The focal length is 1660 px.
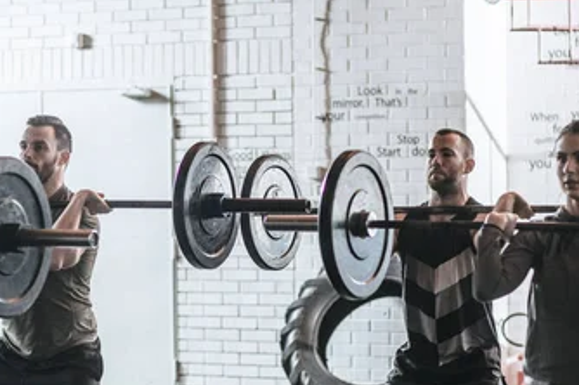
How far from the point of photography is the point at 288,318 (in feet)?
28.4

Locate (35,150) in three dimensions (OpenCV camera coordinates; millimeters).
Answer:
(-813, -136, 5306)

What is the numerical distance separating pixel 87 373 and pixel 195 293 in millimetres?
4246

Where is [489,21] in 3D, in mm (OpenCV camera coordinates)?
(1084, -925, 9084)

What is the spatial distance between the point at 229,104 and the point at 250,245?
12.4 ft

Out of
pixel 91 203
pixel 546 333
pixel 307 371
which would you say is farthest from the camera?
pixel 307 371

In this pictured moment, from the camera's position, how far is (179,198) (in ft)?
16.7

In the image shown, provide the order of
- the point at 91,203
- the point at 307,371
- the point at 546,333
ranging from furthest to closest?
the point at 307,371 → the point at 91,203 → the point at 546,333

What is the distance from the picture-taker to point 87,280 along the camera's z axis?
17.3 ft

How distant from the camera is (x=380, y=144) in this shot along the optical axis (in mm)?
8961

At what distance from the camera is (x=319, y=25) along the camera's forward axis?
9081 mm

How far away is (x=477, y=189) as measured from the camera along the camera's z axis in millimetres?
8849

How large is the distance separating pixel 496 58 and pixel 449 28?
0.44 meters

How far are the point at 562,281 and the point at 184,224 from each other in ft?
4.46

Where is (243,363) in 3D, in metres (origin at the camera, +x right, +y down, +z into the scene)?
(-0.26, 0.95, 9.28)

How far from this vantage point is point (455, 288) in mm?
5201

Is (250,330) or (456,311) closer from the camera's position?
(456,311)

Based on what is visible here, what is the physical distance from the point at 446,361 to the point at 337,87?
13.3 ft

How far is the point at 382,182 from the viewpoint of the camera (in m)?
5.00

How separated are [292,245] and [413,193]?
3012mm

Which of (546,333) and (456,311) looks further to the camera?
(456,311)

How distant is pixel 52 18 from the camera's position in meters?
9.64

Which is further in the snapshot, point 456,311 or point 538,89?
point 538,89
